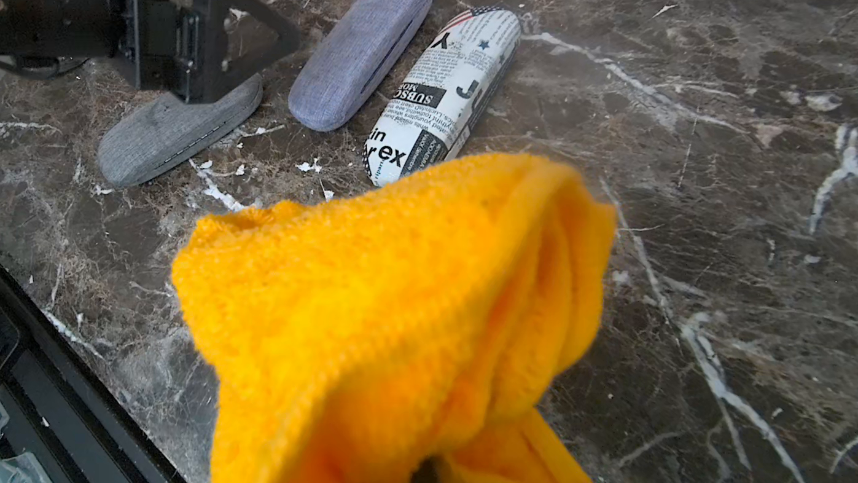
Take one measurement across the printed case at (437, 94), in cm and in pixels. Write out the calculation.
Real size ≈ 6.2 cm
Opposite edges: (407, 75), (478, 121)
Size in the image = sqrt((478 - 407)^2 + (121 - 75)^2) = 85 px
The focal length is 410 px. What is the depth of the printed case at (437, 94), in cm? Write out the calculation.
Depth = focal length * real size / size in the image = 410 * 6.2 / 85 = 29.9 cm
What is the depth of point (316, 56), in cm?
35.0
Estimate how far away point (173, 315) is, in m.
0.330
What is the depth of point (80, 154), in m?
0.444
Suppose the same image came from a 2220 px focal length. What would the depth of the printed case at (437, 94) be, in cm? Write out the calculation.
Depth = focal length * real size / size in the image = 2220 * 6.2 / 85 = 161.9 cm
